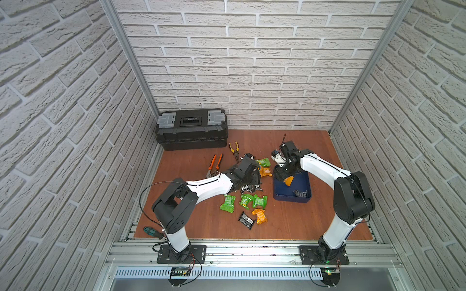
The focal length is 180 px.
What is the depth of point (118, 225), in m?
0.81
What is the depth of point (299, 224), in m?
0.84
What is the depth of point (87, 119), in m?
0.63
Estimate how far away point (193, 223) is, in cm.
84.0
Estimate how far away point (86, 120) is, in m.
0.62
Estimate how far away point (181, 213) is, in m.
0.46
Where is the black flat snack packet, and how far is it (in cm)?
(245, 220), 83.3 cm
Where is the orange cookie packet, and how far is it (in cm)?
(261, 217), 84.3 cm
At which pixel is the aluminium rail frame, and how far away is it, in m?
(251, 265), 0.736 m
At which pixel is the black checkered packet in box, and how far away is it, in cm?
(303, 194), 91.1 cm
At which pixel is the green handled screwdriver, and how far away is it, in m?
(146, 229), 0.793 m
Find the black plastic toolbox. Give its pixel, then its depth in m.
(187, 129), 0.994 m
